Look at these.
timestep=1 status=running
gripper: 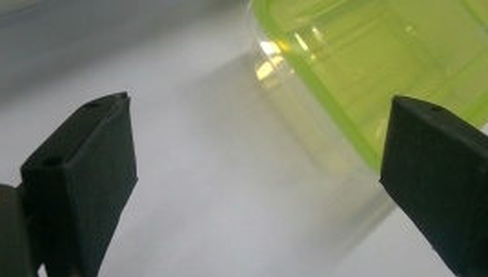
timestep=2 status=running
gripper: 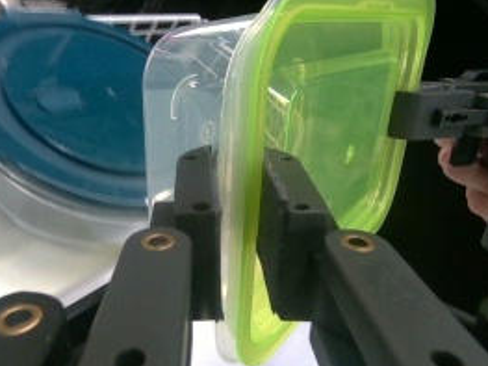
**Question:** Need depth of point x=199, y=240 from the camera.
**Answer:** roughly 81mm

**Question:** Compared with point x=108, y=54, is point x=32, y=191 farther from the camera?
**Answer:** no

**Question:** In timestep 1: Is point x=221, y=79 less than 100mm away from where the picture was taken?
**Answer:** no

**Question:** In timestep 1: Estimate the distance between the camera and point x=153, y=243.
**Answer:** roughly 166mm

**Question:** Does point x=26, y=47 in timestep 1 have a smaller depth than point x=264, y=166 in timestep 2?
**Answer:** no

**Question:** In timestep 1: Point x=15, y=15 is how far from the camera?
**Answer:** roughly 181mm

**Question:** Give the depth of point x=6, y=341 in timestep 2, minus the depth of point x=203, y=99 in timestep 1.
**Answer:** -147mm

